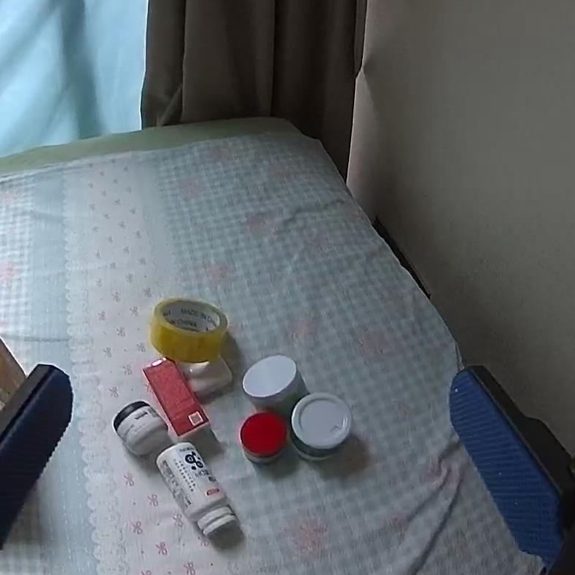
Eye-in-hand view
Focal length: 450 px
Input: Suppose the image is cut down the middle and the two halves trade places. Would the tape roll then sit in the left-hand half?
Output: No.
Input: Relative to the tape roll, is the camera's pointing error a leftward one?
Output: No.
